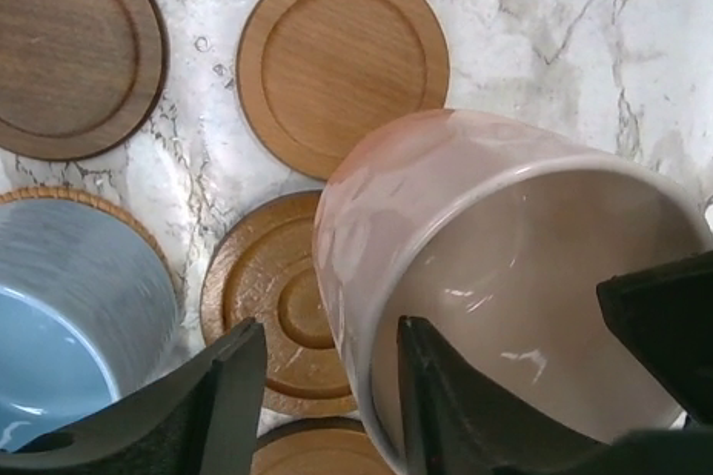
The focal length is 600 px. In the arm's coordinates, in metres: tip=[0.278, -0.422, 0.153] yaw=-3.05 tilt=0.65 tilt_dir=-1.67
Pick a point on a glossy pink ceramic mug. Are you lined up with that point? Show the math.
Glossy pink ceramic mug: at (481, 225)
Spot straight below the gripper: (329, 331)
Error right in the image ~ 0.052 m
Error up in the image ~ 0.018 m
Image right, in the arm's axes = (cos(yaw), sin(yaw)) = (cos(-3.05), sin(-3.05)) = (-0.996, -0.091)
Image up, in the arm's axes = (-sin(yaw), cos(yaw)) = (0.091, -0.996)
Move = error right * image right + error up * image up = 0.052 * (-0.996, -0.091) + 0.018 * (0.091, -0.996) = (-0.050, -0.023) m
Goal = tip + move = (0.278, -0.422) + (-0.050, -0.023) = (0.228, -0.445) m
Length of the move = sqrt((-0.050)**2 + (-0.023)**2) = 0.055 m
Lined up (within 0.02 m)? 0.055 >= 0.02, so no
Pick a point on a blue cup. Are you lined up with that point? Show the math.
Blue cup: at (0, 322)
Spot straight below the gripper: (329, 331)
Error right in the image ~ -0.129 m
Error up in the image ~ -0.032 m
Image right, in the arm's axes = (cos(yaw), sin(yaw)) = (cos(-3.05), sin(-3.05)) = (-0.996, -0.091)
Image up, in the arm's axes = (-sin(yaw), cos(yaw)) = (0.091, -0.996)
Move = error right * image right + error up * image up = -0.129 * (-0.996, -0.091) + (-0.032) * (0.091, -0.996) = (0.126, 0.044) m
Goal = tip + move = (0.278, -0.422) + (0.126, 0.044) = (0.404, -0.378) m
Length of the move = sqrt(0.126**2 + 0.044**2) = 0.133 m
Lined up (within 0.02 m)? 0.133 >= 0.02, so no
